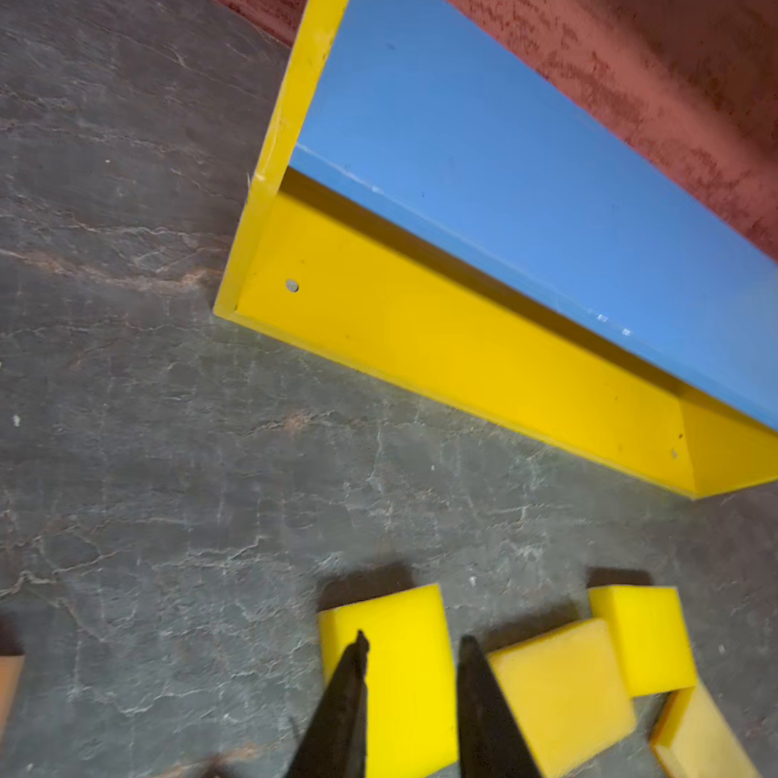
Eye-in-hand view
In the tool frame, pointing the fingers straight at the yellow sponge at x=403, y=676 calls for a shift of 0.3 centimeters to the left and 15.7 centimeters down.
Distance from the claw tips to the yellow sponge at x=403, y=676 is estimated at 18.9 centimeters.
